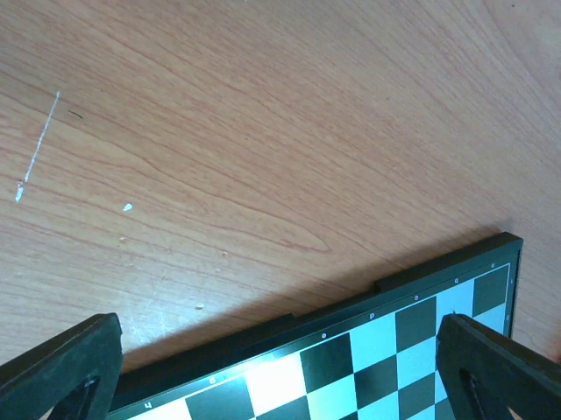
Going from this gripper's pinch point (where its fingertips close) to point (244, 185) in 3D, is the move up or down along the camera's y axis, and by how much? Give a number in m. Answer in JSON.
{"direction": "up", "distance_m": 0.047}

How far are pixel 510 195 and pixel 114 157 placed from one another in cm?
24.8

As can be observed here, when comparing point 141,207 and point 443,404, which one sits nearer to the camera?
point 141,207

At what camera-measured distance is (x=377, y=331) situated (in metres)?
0.203

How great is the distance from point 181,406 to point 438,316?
0.531 ft

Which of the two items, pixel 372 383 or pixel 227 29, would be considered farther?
pixel 372 383

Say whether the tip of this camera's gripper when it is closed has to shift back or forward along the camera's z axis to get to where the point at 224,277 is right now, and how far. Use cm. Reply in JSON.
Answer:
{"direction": "forward", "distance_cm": 8.1}

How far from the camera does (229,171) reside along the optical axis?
0.162m

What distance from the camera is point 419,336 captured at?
0.217 m

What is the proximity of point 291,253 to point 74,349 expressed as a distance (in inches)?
4.91

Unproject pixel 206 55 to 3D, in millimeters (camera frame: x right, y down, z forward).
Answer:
(-30, -66, 145)

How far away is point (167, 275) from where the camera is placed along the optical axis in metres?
0.166

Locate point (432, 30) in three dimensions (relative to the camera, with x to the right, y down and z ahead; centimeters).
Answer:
(8.2, -9.6, 17.8)

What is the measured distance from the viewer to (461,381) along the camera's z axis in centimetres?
8.3

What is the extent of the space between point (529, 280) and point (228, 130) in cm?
26.9

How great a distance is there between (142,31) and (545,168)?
269mm

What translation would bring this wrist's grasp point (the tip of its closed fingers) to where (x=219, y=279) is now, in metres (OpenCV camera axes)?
(-0.030, 0.000, 0.081)

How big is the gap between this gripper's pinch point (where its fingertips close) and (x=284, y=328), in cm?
9.3

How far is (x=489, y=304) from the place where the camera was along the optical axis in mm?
235

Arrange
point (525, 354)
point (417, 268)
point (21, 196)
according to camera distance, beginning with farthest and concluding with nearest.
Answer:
point (417, 268) → point (21, 196) → point (525, 354)

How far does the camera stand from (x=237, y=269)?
178 millimetres

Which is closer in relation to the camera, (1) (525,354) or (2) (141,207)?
(1) (525,354)

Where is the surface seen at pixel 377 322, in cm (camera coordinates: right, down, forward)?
(5.9, 6.5, 20.1)

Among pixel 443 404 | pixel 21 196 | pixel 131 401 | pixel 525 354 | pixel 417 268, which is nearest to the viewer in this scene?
pixel 525 354

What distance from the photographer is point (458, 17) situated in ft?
0.596

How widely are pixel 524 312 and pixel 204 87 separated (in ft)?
1.002

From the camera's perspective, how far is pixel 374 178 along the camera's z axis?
0.192m
